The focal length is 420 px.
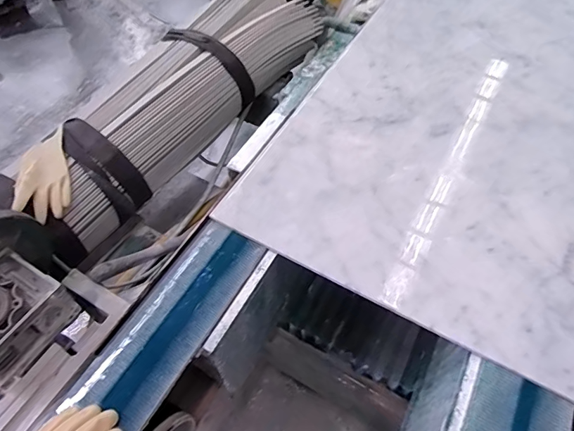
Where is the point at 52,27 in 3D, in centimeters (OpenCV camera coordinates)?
(-104.0, -83.4, 179.1)

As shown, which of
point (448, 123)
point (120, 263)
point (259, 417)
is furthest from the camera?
point (259, 417)

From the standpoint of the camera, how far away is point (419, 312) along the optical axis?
62.3 cm

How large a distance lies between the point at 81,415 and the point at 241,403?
74.3 centimetres

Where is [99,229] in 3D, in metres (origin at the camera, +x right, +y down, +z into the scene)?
(-0.385, 0.028, 0.834)

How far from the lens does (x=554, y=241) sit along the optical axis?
2.273 feet

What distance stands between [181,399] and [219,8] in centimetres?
89.9

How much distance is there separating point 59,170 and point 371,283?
62.0 cm

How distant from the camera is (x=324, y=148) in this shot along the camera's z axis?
794mm

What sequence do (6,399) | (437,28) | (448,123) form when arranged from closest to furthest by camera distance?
(6,399) → (448,123) → (437,28)

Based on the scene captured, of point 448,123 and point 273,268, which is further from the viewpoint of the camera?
point 448,123

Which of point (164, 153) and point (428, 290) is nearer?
point (428, 290)

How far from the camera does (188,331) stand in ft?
1.956

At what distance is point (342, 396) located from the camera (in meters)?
1.029

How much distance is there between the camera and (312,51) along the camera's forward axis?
1.142 meters

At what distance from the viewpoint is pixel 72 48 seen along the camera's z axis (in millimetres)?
1765

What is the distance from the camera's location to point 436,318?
617 mm

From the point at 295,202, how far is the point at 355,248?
0.132m

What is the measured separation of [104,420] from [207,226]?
0.313 m

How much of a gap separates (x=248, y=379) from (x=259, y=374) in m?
0.035

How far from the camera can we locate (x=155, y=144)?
34.77 inches

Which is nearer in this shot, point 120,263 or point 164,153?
point 120,263

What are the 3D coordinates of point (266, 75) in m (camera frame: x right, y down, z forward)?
(-0.053, -0.349, 1.036)
